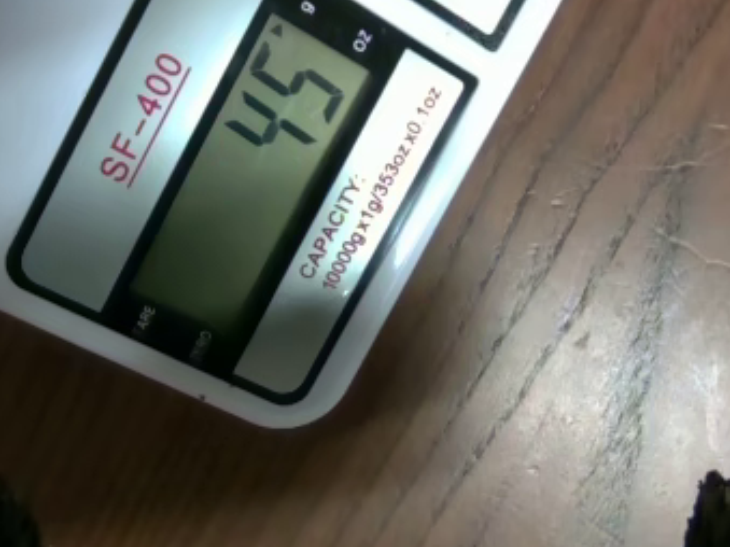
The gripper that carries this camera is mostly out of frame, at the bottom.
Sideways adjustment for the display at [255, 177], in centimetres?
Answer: 1.8 cm to the left.
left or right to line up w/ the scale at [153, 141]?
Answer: Left.
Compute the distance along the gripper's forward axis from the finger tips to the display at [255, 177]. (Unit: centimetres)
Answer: About 4.5 cm.
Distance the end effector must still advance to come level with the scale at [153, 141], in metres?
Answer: About 0.043 m.
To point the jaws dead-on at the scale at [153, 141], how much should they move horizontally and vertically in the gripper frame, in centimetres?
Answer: 3.4 cm to the left and 4.2 cm up.
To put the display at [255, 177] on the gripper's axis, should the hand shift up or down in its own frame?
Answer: Up.
